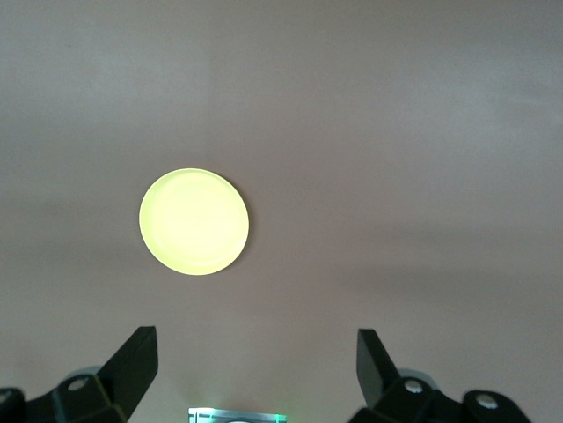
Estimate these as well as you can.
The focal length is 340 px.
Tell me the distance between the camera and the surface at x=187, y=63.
It's 53.6 centimetres away.

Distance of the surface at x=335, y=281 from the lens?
The surface at x=335, y=281 sits about 60.8 centimetres away.

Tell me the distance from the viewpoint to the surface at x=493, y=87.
I'd estimate 53.7 centimetres.

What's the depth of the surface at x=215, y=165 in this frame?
56.9 centimetres.

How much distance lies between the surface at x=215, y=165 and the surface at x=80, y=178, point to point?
Close to 23.3 centimetres.

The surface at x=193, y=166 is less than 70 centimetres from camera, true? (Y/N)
Y.

